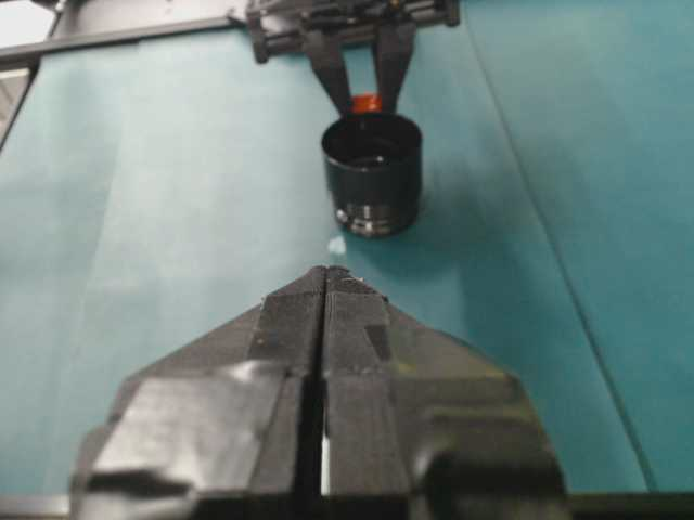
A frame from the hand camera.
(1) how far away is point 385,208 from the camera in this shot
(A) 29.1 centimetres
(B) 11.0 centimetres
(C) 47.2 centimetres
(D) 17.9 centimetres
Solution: C
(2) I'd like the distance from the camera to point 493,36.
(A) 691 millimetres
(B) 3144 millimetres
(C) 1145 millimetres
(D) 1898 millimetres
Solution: A
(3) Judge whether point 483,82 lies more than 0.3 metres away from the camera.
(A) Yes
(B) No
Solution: A
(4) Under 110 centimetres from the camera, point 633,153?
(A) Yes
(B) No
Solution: A
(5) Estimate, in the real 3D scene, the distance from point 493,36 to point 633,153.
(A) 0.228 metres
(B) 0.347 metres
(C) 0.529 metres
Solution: A
